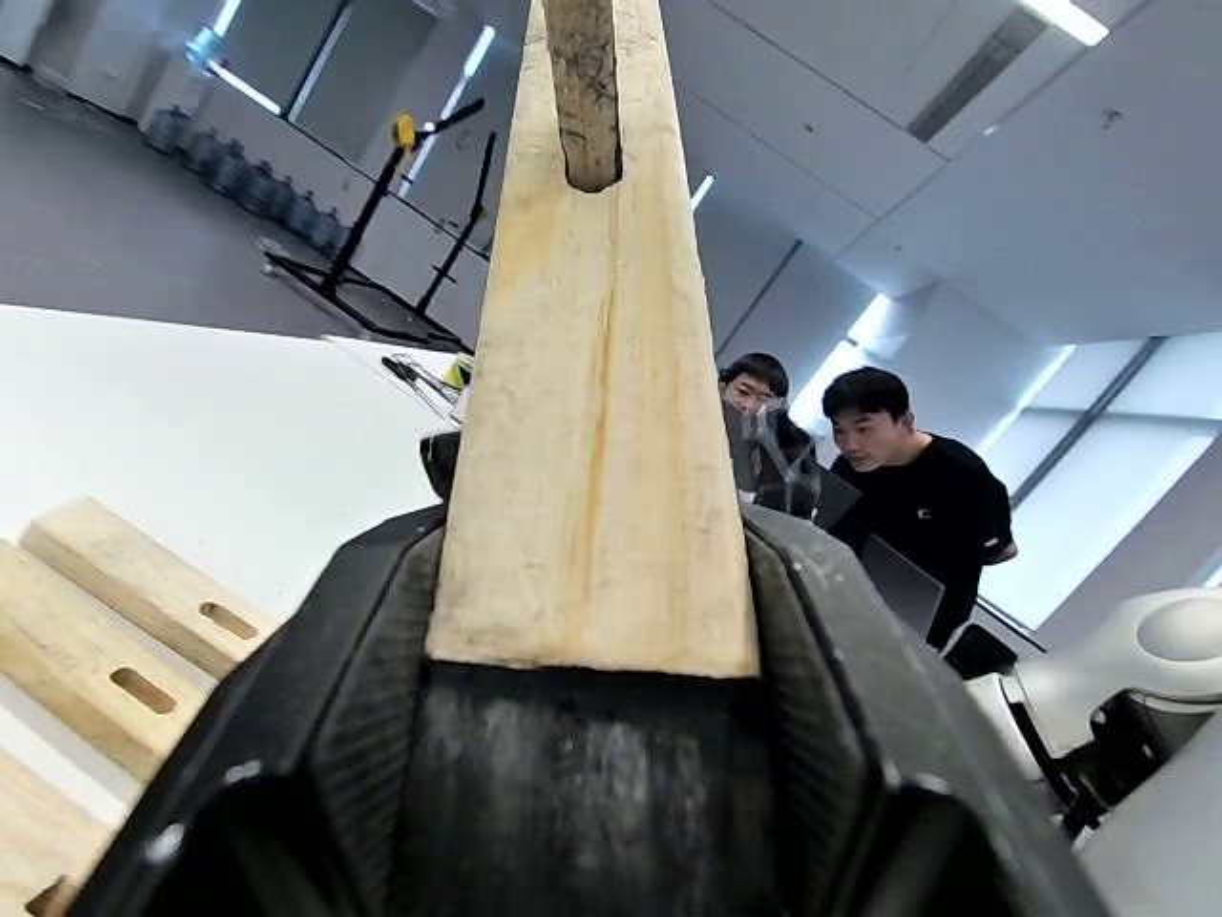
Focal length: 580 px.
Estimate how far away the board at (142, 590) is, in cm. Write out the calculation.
Physical span ≈ 4.2 cm
Edge pixels: (125, 615), (169, 551)
Span in pixels = √((169 - 125)² + (615 - 551)²) = 78 px
Depth = focal length · physical span / span in pixels = 580 · 4.2 / 78 = 31.2 cm
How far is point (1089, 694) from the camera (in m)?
0.283
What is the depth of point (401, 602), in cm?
6.6
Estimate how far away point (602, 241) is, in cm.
10.6
